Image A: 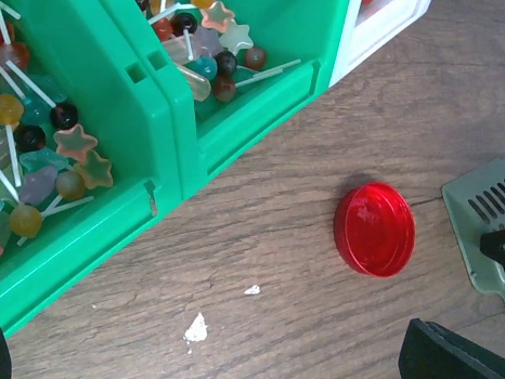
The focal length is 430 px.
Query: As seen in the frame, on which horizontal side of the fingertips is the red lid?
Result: right
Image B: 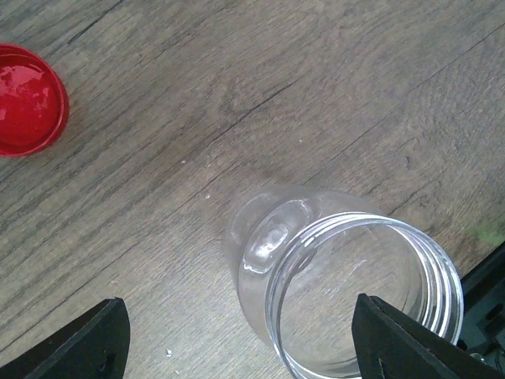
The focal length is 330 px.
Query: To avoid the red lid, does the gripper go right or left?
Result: right
